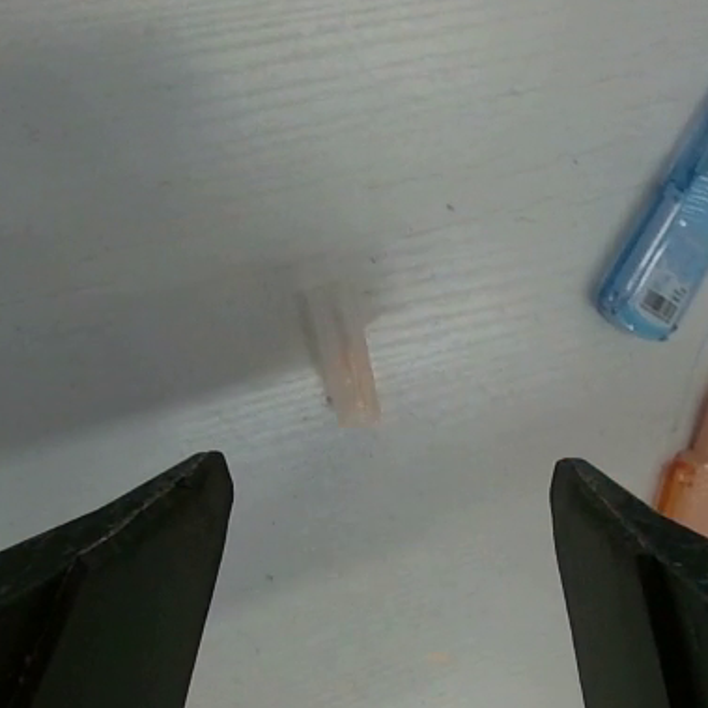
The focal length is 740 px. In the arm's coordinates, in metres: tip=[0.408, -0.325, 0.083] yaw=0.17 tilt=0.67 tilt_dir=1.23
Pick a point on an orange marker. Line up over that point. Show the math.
Orange marker: at (699, 486)
Going straight down, the gripper lands at: (318, 387)
Offset right in the image ≈ 0.126 m
Offset up in the image ≈ -0.047 m
Image right, in the arm's axes = (cos(yaw), sin(yaw)) = (cos(0.17), sin(0.17)) = (0.986, 0.169)
Image up, in the arm's axes = (-sin(yaw), cos(yaw)) = (-0.169, 0.986)
Move = offset right × image right + offset up × image up = 0.126 × (0.986, 0.169) + (-0.047) × (-0.169, 0.986) = (0.132, -0.025) m
Target = tip + move = (0.408, -0.325) + (0.132, -0.025) = (0.540, -0.350) m
Distance to move = √(0.132² + (-0.025)²) = 0.134 m
Lined up before the move (within 0.02 m)? 0.134 ≥ 0.02, so no
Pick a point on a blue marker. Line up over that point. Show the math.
Blue marker: at (679, 234)
Going straight down, the gripper lands at: (318, 387)
Offset right in the image ≈ 0.103 m
Offset up in the image ≈ 0.039 m
Image right, in the arm's axes = (cos(yaw), sin(yaw)) = (cos(0.17), sin(0.17)) = (0.986, 0.169)
Image up, in the arm's axes = (-sin(yaw), cos(yaw)) = (-0.169, 0.986)
Move = offset right × image right + offset up × image up = 0.103 × (0.986, 0.169) + 0.039 × (-0.169, 0.986) = (0.095, 0.056) m
Target = tip + move = (0.408, -0.325) + (0.095, 0.056) = (0.503, -0.269) m
Distance to move = √(0.095² + 0.056²) = 0.110 m
Lined up before the move (within 0.02 m)? 0.110 ≥ 0.02, so no
